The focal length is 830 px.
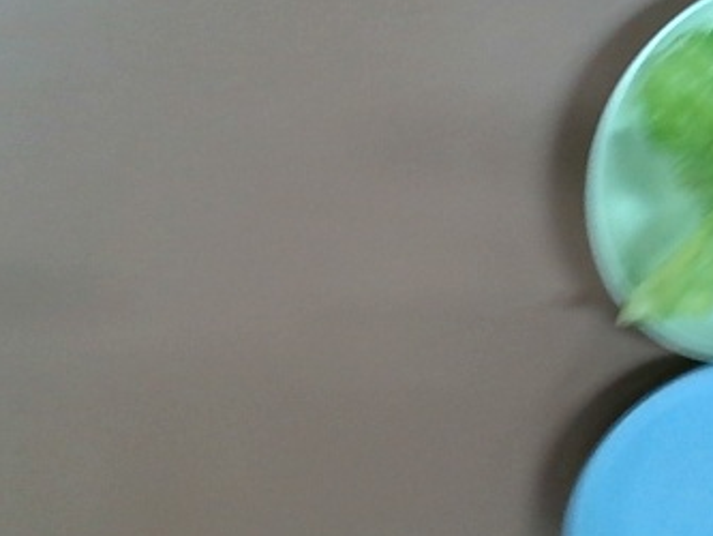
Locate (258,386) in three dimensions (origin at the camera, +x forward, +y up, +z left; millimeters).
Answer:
(439, -63, 51)

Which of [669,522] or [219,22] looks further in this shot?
[669,522]

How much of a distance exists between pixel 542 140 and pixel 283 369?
0.179 m

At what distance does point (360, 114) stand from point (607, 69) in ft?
0.420

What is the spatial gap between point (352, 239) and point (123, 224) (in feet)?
0.366

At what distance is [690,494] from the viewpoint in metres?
0.474

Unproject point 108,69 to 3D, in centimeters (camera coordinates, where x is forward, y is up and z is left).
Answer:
(39.4, 9.1, 11.4)

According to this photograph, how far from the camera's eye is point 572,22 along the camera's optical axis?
1.345 ft

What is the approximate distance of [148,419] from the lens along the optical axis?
0.437 m

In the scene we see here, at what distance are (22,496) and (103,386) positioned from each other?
7.4 centimetres

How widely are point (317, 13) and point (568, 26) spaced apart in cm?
12.4

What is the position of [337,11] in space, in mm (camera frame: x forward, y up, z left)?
(398, 121, 9)

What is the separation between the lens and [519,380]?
0.454 m

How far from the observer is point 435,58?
40.8 cm

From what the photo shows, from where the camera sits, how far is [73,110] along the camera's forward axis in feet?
1.302

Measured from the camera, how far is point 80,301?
1.370ft

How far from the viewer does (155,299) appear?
42.2 cm

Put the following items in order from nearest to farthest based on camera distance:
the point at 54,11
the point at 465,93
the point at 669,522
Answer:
the point at 54,11 < the point at 465,93 < the point at 669,522

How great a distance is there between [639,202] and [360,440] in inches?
7.68

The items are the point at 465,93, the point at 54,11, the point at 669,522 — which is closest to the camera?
the point at 54,11

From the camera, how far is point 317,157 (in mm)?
413

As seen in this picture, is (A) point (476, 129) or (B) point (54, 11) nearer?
(B) point (54, 11)

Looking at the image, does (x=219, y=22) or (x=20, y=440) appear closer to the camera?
(x=219, y=22)
